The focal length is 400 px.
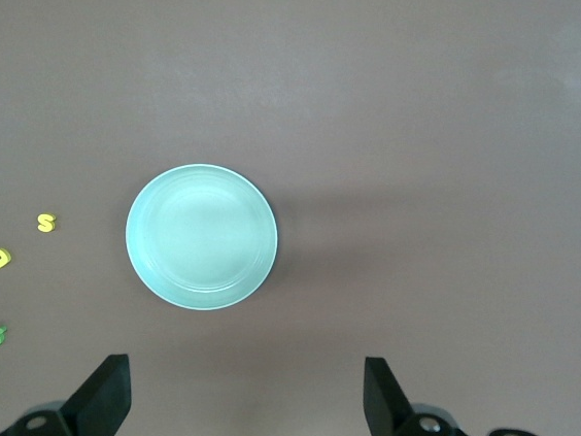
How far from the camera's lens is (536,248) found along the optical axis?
0.579m

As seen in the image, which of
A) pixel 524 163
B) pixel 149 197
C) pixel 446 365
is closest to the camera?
pixel 149 197

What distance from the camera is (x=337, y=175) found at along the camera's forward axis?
544 mm

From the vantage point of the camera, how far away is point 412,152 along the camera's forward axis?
543 mm

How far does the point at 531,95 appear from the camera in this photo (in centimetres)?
53.9

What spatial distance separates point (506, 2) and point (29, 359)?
0.818 m

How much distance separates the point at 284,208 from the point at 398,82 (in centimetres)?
22.2

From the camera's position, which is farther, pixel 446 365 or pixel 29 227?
pixel 446 365

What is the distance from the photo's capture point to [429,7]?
0.511 metres

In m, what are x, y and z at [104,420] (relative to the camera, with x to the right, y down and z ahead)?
(-0.060, 0.065, 0.124)

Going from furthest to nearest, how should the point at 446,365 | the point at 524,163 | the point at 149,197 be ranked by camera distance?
the point at 446,365 → the point at 524,163 → the point at 149,197

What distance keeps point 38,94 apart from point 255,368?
1.569 ft

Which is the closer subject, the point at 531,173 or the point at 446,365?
the point at 531,173

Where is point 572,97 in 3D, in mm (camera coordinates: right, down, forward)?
(377, -161, 543)

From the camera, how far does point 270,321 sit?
57.5cm

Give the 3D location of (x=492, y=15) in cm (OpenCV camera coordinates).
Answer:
(25.9, -25.9, 51.8)

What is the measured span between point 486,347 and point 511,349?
0.038 meters

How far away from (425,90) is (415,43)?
60 millimetres

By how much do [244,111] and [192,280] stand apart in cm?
24.2

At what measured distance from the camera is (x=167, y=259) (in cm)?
54.5

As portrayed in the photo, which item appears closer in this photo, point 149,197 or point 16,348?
point 149,197

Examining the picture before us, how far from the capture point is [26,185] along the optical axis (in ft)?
1.711

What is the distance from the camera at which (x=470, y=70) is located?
1.734 ft
